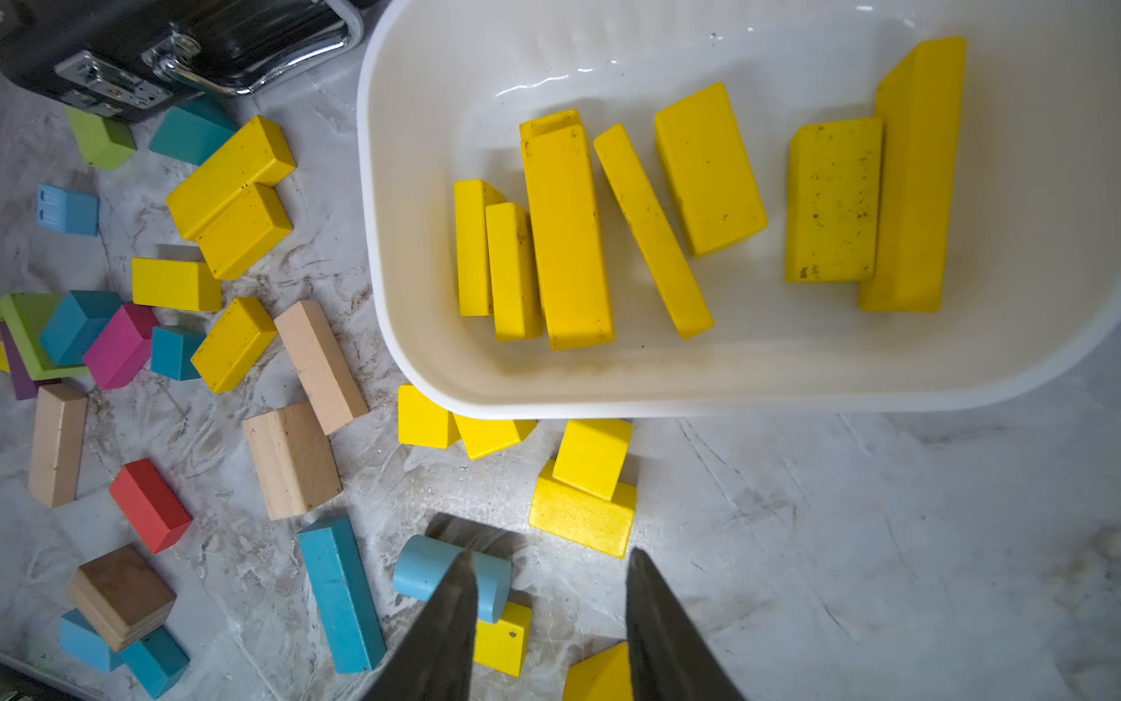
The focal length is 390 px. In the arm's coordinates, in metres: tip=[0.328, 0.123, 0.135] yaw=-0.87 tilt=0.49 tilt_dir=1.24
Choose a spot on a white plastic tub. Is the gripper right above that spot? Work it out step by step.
White plastic tub: pixel (388, 255)
Going straight down, the gripper lands at: (605, 457)
Error right in the image ≈ -0.087 m
Error up in the image ≈ 0.083 m
Image right, in the arm's axes = (cos(yaw), sin(yaw)) = (cos(-0.87), sin(-0.87)) = (0.645, -0.764)
Image up, in the arm's axes = (-sin(yaw), cos(yaw)) = (0.764, 0.645)
Move = error right × image right + error up × image up = -0.087 × (0.645, -0.764) + 0.083 × (0.764, 0.645) = (0.007, 0.120) m
Target = tip + move = (0.328, 0.123) + (0.007, 0.120) = (0.335, 0.243) m
Distance to move = √(0.007² + 0.120²) = 0.120 m
Lined up (within 0.02 m)? 0.120 ≥ 0.02, so no
